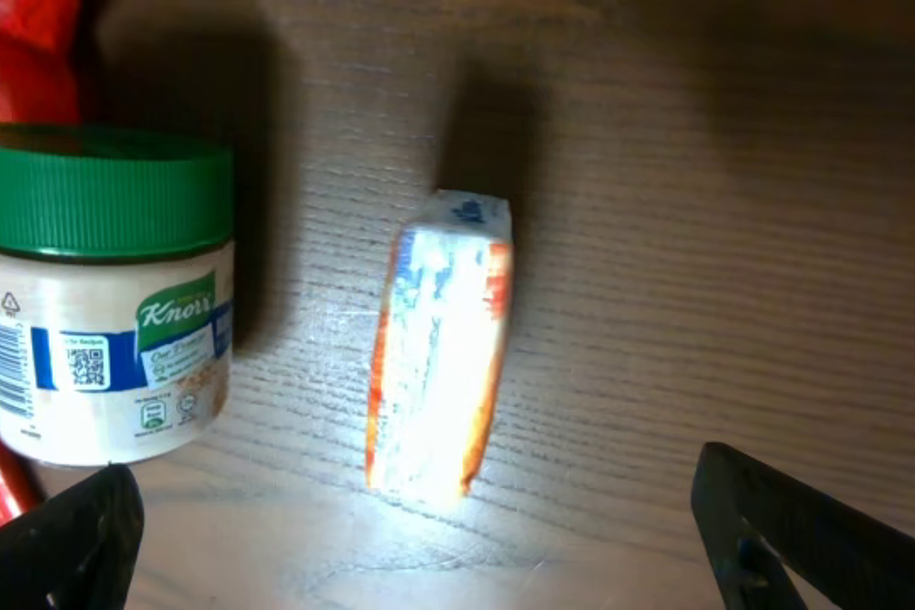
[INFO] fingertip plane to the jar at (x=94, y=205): 49mm.
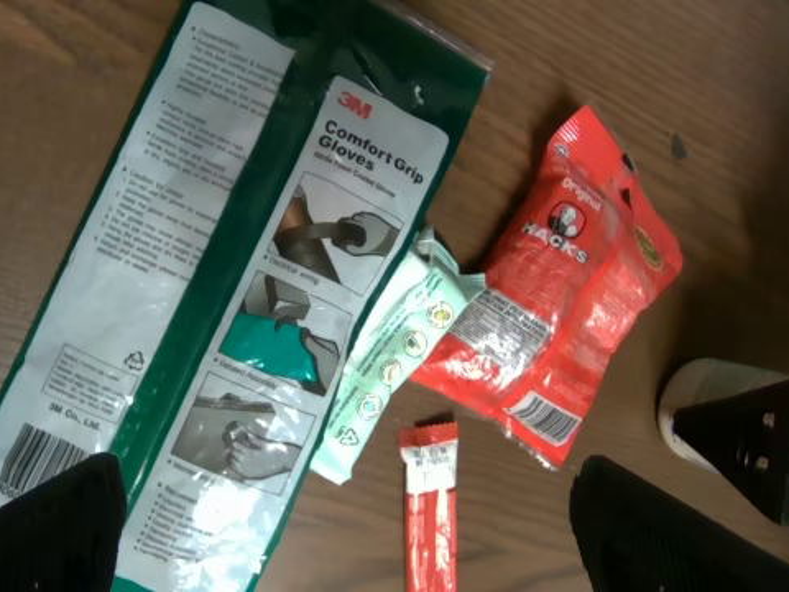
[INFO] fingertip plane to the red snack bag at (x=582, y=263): 172mm.
